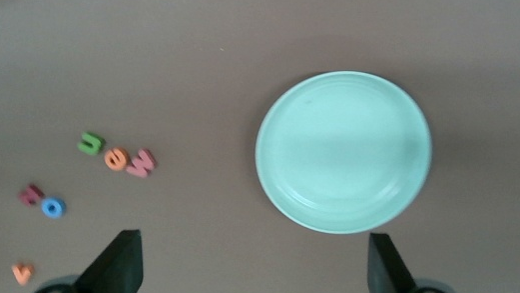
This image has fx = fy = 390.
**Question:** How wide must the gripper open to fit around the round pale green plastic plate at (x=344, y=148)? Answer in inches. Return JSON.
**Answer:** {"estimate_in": 7.8}

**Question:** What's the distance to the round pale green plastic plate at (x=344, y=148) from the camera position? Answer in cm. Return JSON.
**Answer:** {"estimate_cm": 46.1}

